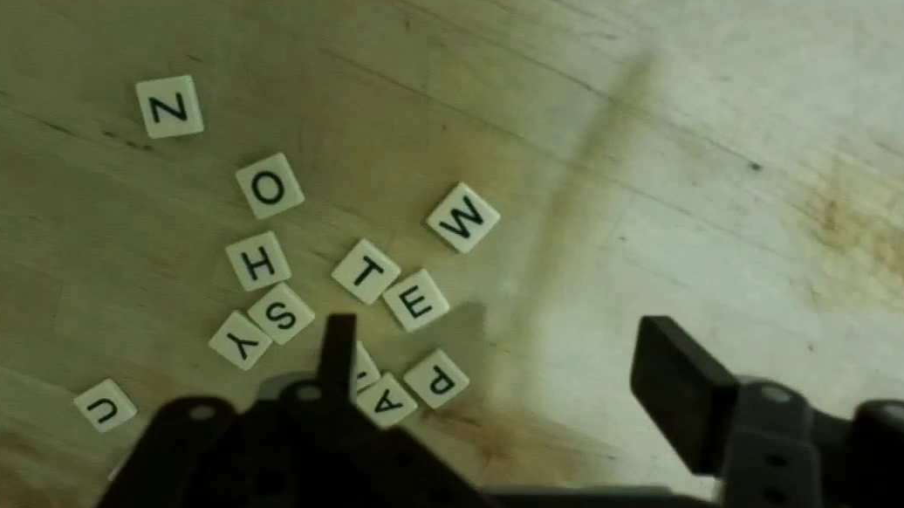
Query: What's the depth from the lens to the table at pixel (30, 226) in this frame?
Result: ~23.7 cm
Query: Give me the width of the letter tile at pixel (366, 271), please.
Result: ~1.9 cm
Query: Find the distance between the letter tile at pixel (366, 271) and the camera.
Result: ~23.3 cm
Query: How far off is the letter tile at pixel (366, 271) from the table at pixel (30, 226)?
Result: ~12.5 cm
